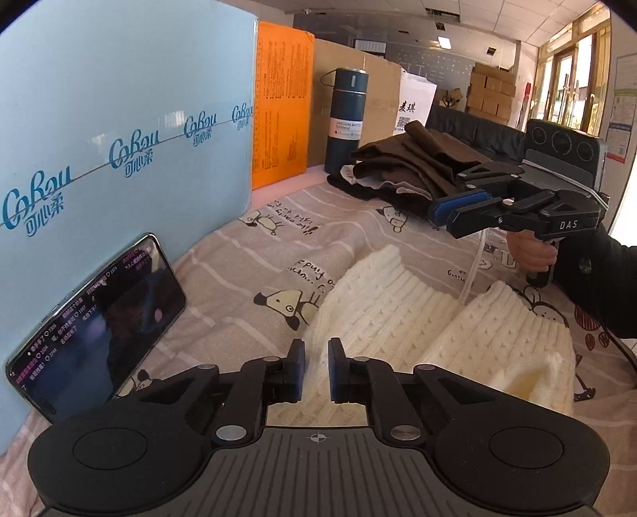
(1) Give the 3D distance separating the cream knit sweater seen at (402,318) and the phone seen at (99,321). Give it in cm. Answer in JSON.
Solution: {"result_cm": 22.8}
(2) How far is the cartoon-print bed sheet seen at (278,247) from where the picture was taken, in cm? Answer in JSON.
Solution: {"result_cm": 32.7}
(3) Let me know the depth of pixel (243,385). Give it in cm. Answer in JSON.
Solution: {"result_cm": 8.3}
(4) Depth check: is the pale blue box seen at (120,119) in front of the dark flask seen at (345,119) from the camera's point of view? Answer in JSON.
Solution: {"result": true}
